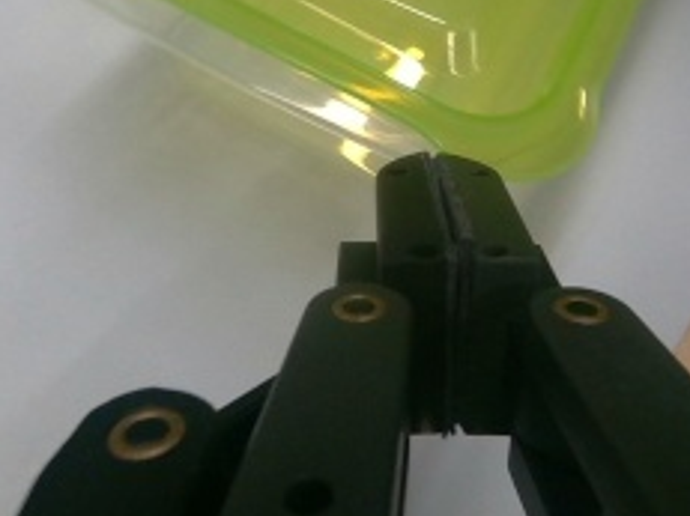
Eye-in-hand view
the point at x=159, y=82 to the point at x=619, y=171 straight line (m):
0.12
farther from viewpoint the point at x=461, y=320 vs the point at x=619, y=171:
point at x=619, y=171
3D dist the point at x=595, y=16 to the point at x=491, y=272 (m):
0.13
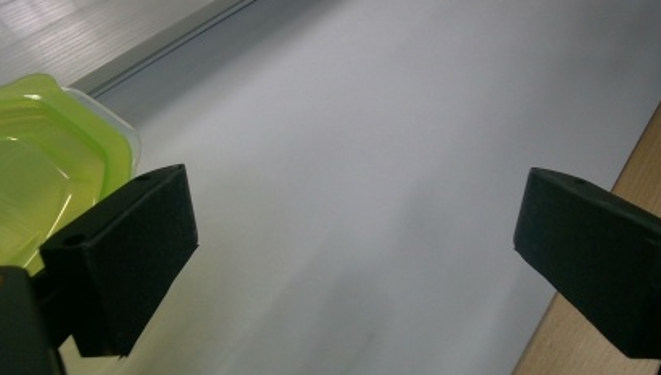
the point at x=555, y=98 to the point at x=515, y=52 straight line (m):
0.04
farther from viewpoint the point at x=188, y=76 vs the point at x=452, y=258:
point at x=188, y=76
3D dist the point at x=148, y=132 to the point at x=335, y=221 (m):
0.11
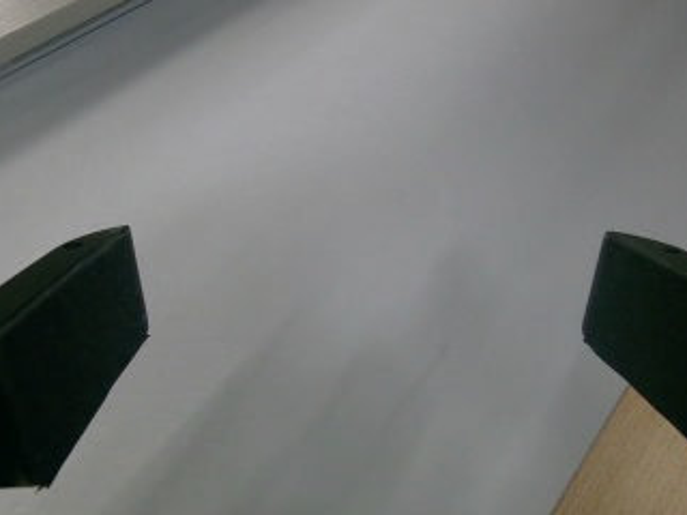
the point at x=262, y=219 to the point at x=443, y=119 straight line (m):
0.08
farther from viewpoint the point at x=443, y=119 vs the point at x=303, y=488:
point at x=443, y=119
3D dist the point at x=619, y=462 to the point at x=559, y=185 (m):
0.09
